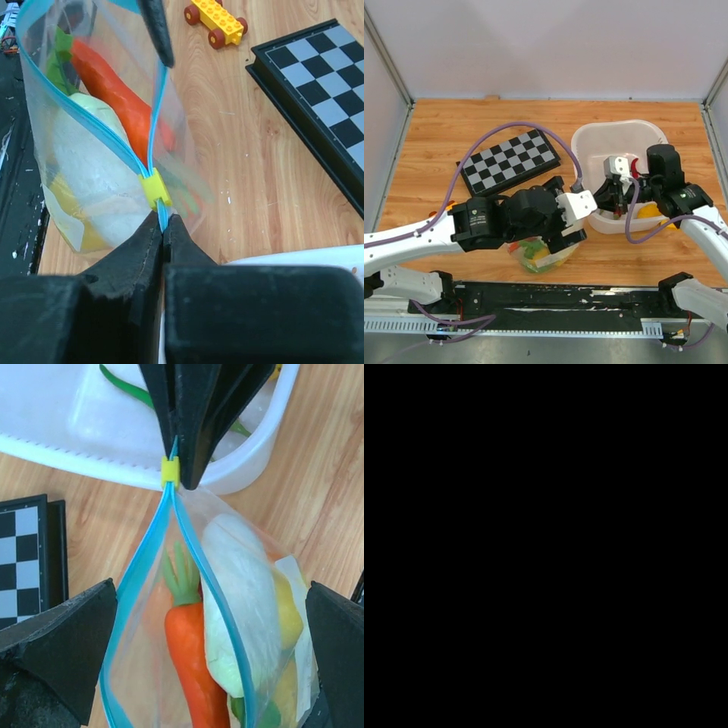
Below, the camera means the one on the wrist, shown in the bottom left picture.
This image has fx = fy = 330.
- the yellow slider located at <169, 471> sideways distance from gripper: 19 mm left
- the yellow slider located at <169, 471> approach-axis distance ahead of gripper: 39 mm
